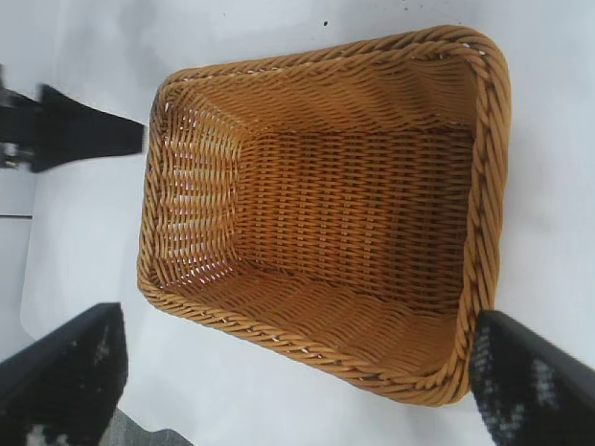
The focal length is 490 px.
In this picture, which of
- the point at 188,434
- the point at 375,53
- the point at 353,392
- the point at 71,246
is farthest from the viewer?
the point at 71,246

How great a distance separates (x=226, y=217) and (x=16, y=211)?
1.325 ft

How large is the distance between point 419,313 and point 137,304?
32.7cm

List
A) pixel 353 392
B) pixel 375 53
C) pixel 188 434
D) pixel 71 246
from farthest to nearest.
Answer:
pixel 71 246, pixel 188 434, pixel 353 392, pixel 375 53

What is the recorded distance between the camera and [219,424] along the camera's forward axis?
1.462 feet

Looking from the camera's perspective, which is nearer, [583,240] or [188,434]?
[583,240]

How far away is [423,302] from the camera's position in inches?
12.99

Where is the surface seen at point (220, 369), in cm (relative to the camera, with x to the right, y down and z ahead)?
(-6.9, 13.3, 44.9)

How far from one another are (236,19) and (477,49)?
292mm

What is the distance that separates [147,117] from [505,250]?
39.9 cm

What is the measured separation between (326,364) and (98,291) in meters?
0.393

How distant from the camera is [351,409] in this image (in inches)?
14.29

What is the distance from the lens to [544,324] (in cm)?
28.8

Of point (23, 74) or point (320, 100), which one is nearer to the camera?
point (320, 100)

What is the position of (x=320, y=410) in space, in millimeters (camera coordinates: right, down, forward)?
(18, 143, 380)

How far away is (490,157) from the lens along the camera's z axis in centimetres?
22.8

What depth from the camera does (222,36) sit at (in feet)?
1.546

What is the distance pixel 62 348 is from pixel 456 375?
0.630 ft

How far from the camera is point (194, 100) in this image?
1.244ft

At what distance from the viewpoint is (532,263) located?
293mm

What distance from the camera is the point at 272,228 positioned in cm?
41.4

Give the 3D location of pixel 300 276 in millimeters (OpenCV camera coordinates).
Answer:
(2, 43, 393)

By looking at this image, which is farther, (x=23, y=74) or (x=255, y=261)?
(x=23, y=74)
